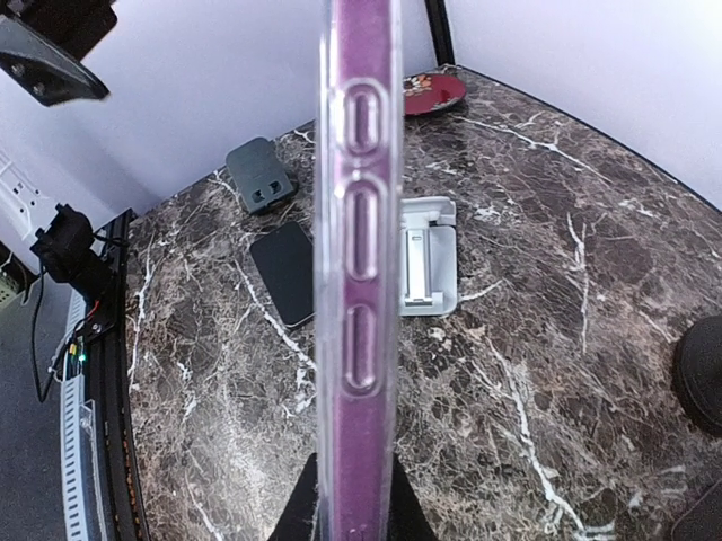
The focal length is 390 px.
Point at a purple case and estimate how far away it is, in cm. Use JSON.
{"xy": [362, 112], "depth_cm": 4.6}
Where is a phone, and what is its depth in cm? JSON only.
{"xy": [282, 254], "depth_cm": 44.5}
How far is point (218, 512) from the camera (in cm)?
27.7
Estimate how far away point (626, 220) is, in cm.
34.8
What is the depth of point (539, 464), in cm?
24.0
